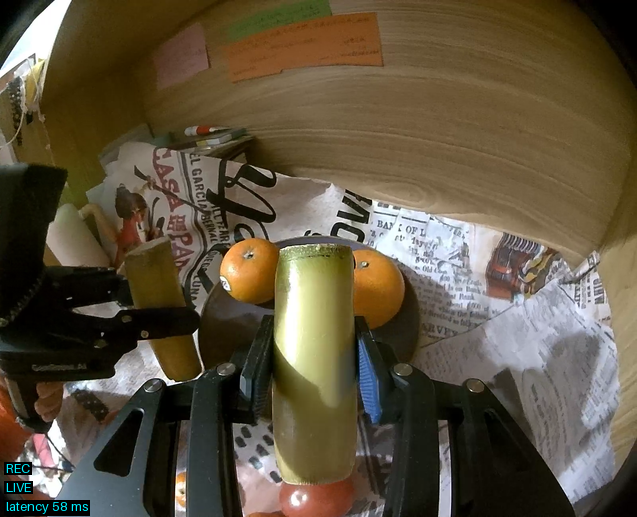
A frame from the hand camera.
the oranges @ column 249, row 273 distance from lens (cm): 20.5
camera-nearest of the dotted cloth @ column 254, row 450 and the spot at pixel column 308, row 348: spot at pixel column 308, row 348
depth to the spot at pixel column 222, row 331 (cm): 20.9
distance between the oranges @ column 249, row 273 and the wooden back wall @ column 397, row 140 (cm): 20.7
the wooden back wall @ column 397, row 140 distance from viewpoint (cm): 23.2
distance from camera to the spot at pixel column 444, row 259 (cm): 26.4
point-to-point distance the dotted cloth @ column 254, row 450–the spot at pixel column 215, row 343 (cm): 9.9
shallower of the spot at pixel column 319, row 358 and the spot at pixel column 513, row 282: spot at pixel column 319, row 358
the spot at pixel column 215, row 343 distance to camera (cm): 19.7
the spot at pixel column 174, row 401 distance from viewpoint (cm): 6.4
